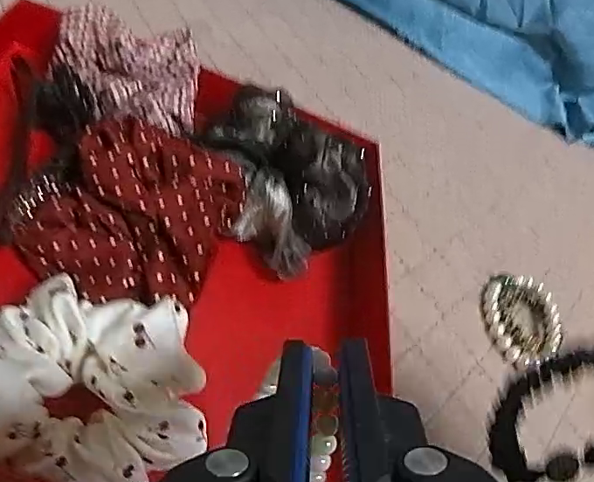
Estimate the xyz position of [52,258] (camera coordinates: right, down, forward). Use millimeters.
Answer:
(-95, 7, 194)

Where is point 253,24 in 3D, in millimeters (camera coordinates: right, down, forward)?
(-37, -176, 413)

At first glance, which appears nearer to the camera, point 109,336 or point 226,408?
point 109,336

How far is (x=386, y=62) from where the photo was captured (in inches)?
18.49

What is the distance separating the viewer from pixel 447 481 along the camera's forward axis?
0.074 metres

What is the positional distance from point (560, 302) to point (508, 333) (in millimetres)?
86

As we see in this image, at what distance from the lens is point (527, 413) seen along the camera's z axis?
0.955 ft

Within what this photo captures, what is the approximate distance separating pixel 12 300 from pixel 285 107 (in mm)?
164

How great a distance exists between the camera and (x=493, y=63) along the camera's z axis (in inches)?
21.73

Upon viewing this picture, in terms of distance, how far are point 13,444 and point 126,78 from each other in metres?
0.186

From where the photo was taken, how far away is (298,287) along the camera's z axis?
10.58 inches

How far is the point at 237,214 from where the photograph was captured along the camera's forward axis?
9.53 inches

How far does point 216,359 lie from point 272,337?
3.1 centimetres

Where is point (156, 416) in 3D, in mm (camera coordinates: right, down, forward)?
(-45, 56, 162)

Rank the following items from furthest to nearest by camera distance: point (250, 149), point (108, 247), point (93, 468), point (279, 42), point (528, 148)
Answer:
point (528, 148) → point (279, 42) → point (250, 149) → point (108, 247) → point (93, 468)

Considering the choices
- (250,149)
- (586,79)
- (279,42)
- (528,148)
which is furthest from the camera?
(586,79)

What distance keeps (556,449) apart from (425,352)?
0.109 metres

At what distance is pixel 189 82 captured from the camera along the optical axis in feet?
0.901

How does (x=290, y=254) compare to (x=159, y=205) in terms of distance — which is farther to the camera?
(x=290, y=254)

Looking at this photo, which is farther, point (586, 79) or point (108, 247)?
point (586, 79)

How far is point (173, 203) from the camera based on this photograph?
207 millimetres

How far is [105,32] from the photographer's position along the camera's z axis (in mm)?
251

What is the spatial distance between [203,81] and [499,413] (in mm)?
229
